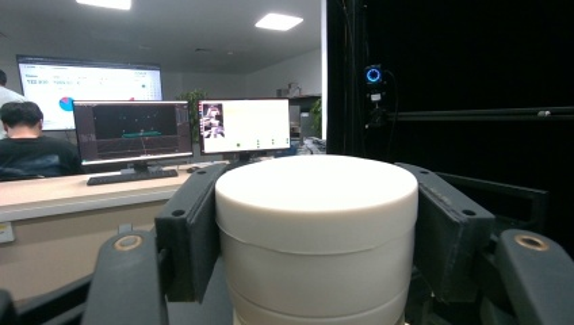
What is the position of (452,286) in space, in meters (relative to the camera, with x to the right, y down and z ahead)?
(0.042, 0.031, 0.074)

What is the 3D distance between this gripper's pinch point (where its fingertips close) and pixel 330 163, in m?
0.013

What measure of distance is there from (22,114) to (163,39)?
8.403 ft

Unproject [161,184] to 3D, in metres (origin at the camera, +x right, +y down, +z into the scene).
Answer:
(-0.586, 0.102, 1.382)

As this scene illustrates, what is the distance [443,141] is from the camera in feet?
3.557

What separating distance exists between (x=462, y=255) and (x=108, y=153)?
5.932ft

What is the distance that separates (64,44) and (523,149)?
4.546 meters

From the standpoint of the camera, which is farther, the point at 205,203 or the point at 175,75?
the point at 175,75

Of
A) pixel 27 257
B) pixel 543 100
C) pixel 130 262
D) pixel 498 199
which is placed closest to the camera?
pixel 130 262

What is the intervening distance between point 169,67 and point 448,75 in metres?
4.434

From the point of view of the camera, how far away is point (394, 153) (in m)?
1.260

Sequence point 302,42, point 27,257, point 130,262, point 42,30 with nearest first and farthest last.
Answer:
point 130,262 → point 27,257 → point 42,30 → point 302,42

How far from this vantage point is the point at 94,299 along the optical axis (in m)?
0.051

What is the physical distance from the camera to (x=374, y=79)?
1.208 m

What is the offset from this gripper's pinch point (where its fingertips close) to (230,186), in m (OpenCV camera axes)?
(-0.025, -0.001, -0.033)

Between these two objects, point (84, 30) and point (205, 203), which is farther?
point (84, 30)

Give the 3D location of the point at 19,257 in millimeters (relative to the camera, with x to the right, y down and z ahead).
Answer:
(-1005, 357, 1102)

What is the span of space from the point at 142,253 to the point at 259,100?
193.9 cm

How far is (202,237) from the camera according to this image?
77 millimetres

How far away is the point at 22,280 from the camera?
3.655 feet

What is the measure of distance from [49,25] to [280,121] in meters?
3.042

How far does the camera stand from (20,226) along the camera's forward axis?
3.586 ft

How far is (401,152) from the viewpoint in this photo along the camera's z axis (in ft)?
4.054

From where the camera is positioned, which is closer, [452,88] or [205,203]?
[205,203]

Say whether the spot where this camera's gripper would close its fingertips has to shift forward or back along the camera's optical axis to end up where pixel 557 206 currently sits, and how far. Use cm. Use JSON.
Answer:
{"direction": "forward", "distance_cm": 69.6}

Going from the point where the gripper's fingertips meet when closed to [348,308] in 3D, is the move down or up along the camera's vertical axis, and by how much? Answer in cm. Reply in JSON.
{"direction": "down", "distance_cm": 2.7}

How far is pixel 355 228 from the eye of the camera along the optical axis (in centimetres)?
6.5
